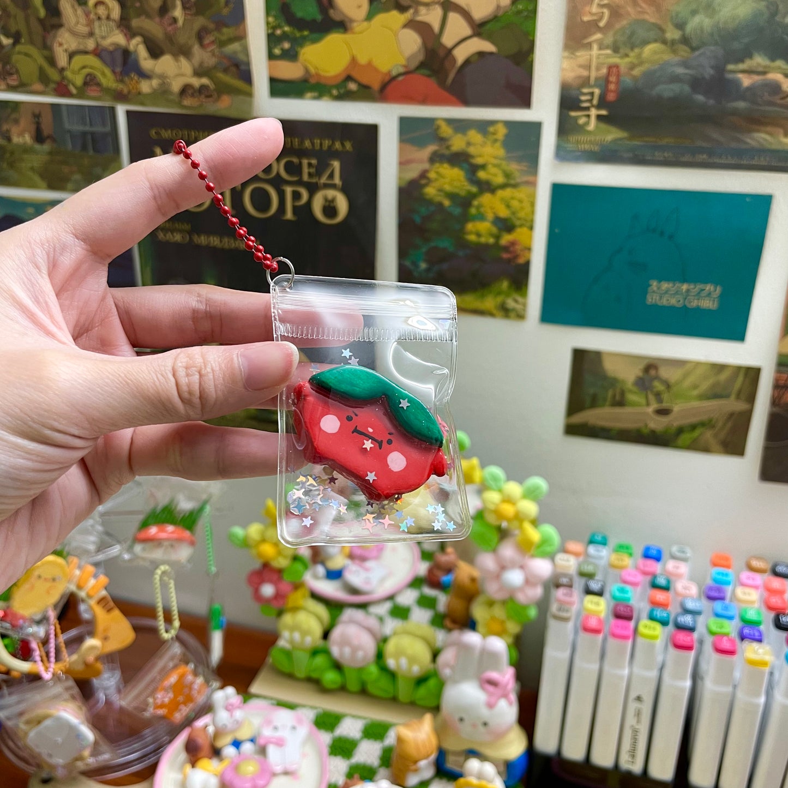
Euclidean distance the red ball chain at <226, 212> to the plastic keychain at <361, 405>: 0.07 metres
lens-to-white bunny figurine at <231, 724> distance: 0.40 metres
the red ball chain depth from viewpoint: 0.31 metres
